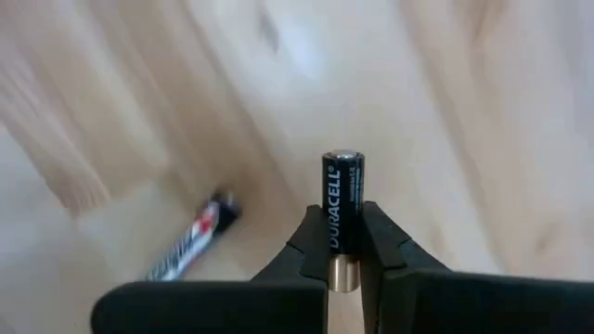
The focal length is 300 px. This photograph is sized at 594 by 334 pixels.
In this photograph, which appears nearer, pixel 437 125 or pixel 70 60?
pixel 70 60

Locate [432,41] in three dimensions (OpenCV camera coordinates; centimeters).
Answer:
(5.6, -5.4, 12.7)

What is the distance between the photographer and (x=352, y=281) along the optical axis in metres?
0.08

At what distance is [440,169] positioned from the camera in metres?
0.14

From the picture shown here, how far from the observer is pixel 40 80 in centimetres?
10.6

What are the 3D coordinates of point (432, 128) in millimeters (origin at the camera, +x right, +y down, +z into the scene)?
(58, -18, 134)

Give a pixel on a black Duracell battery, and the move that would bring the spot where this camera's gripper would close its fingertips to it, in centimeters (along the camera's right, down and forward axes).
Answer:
[342, 212], offset (0.2, -0.6, -2.1)

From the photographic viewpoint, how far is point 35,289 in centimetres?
11.7

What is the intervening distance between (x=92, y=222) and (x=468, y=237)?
0.17 metres

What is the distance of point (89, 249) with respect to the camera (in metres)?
0.12

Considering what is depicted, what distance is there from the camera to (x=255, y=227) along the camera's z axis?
0.13 meters

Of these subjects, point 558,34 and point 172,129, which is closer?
point 172,129

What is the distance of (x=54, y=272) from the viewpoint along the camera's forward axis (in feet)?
0.38

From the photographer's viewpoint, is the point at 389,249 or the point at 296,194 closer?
the point at 389,249

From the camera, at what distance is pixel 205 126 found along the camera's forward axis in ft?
0.39

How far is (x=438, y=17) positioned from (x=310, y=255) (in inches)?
4.58

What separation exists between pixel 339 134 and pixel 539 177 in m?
0.11

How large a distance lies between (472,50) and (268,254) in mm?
127
